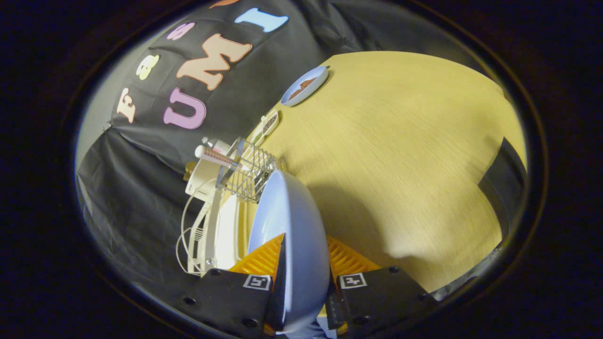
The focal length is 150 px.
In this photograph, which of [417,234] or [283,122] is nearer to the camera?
[417,234]

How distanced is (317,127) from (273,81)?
1.971 feet

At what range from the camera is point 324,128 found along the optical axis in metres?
0.273

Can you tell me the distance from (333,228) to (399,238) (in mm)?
74

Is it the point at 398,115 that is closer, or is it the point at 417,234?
the point at 417,234

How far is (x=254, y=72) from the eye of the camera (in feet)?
1.899

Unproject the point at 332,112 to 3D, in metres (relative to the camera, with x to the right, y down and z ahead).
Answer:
(0.054, -0.143, 0.279)

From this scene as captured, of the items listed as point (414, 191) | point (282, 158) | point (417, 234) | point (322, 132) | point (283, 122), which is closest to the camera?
point (417, 234)

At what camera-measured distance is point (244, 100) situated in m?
0.702

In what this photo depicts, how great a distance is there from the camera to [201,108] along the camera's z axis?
65.8 cm

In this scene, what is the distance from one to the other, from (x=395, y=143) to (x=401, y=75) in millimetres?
194

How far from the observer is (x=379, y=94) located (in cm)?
20.6

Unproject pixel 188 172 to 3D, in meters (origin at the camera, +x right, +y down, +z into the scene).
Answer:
(-0.535, -0.018, 0.559)

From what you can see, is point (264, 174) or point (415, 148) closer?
point (415, 148)

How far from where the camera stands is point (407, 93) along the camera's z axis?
0.535ft

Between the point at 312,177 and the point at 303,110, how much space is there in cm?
25.1

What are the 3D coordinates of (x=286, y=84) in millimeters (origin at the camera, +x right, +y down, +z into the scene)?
(-101, -545, 664)

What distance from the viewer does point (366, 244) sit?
0.126 meters

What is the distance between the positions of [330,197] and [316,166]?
70mm

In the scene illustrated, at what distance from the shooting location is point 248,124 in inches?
32.32

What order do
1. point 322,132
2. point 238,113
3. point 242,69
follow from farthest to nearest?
1. point 238,113
2. point 242,69
3. point 322,132

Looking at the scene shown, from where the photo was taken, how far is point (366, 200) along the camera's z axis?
15.1cm

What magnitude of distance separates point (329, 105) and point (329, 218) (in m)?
0.266
